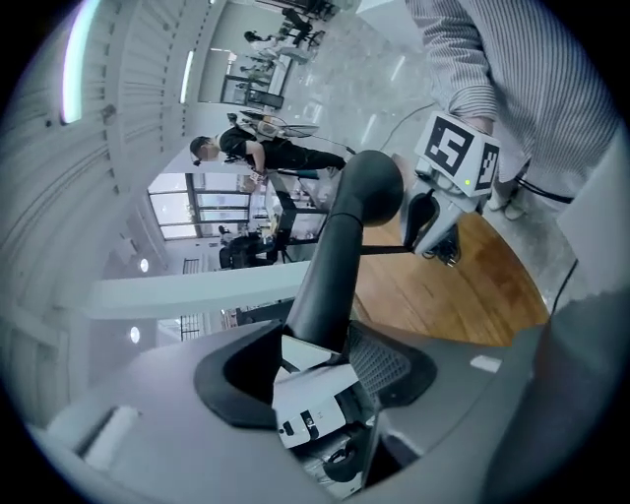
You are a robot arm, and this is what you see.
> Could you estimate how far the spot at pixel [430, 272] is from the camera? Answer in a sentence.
Relative to the camera, the spot at pixel [430, 272] sits at a depth of 42.3 centimetres.
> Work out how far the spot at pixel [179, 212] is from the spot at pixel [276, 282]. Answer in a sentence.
Measured in 3D, the distance from the spot at pixel [179, 212] to the spot at pixel [276, 282] is 694.3 centimetres.
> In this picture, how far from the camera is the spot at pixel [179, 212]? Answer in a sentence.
The spot at pixel [179, 212] sits 494.7 centimetres from the camera.
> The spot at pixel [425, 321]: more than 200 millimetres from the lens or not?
Yep
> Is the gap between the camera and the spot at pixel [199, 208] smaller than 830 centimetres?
Yep
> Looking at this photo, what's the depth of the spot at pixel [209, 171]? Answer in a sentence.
Relative to the camera, the spot at pixel [209, 171] sits at a depth of 446.5 centimetres.
